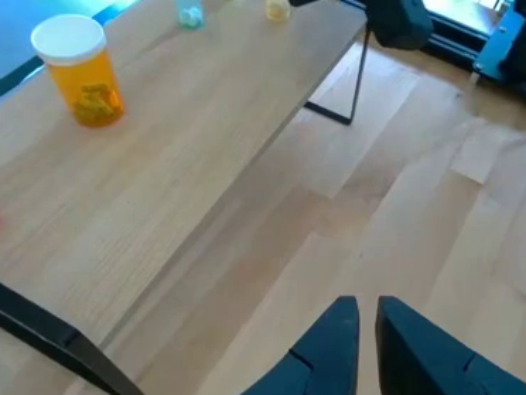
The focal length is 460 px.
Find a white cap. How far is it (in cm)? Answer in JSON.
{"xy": [68, 36], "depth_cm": 30.1}
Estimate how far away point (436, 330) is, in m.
0.086
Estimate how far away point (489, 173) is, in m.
0.561
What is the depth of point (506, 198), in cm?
54.2
